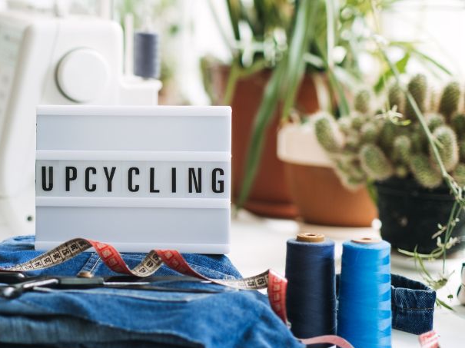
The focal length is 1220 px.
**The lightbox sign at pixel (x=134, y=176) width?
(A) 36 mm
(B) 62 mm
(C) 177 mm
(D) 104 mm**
C

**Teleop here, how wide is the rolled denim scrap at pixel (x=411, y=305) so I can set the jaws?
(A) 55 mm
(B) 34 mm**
A

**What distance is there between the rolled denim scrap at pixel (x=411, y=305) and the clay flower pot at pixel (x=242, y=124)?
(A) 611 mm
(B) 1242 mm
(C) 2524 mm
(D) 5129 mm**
A

